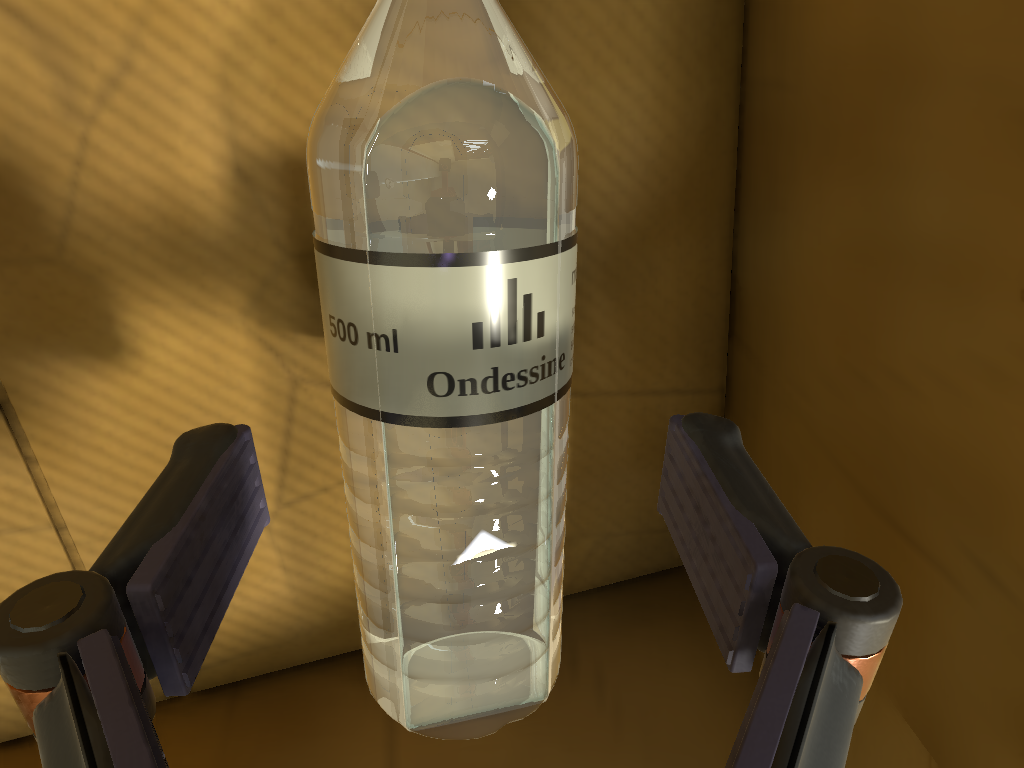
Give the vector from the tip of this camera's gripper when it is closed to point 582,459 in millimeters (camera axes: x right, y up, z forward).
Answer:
(35, -7, 100)

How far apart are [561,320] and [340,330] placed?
51 millimetres

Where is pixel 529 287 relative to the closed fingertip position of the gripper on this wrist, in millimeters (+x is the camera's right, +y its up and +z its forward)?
(13, 41, 7)

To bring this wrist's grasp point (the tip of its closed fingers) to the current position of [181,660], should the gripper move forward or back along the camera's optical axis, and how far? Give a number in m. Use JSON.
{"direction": "back", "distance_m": 0.034}

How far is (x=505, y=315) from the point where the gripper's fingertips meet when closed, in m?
0.04

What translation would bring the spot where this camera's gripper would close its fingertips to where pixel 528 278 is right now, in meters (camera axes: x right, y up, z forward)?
(0.013, 0.042, 0.006)

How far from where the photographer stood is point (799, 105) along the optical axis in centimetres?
17.6

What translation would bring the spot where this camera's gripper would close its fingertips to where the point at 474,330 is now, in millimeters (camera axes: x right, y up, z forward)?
(2, 31, 4)

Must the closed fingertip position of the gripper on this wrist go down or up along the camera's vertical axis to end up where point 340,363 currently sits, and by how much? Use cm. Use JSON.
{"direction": "up", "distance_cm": 2.5}

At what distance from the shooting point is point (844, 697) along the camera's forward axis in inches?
3.39

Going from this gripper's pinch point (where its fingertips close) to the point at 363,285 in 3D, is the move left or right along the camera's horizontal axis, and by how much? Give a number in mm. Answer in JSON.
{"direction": "left", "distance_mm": 22}

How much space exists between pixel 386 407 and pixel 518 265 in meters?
0.04

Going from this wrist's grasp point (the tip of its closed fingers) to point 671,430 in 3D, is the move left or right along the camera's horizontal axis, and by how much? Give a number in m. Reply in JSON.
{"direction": "right", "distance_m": 0.042}

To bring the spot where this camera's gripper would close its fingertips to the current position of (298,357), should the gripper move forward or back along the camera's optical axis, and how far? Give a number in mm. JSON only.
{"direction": "forward", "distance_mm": 60}

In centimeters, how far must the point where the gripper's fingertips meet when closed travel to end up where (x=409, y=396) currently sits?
2.4

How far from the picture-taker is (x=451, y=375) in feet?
0.47

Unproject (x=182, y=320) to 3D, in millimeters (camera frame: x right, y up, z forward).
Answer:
(-92, 18, 182)

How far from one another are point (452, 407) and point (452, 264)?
1.25 inches

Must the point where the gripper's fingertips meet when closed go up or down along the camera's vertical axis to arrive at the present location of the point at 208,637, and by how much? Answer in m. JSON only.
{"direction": "down", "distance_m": 0.023}

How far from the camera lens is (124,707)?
3.00 inches
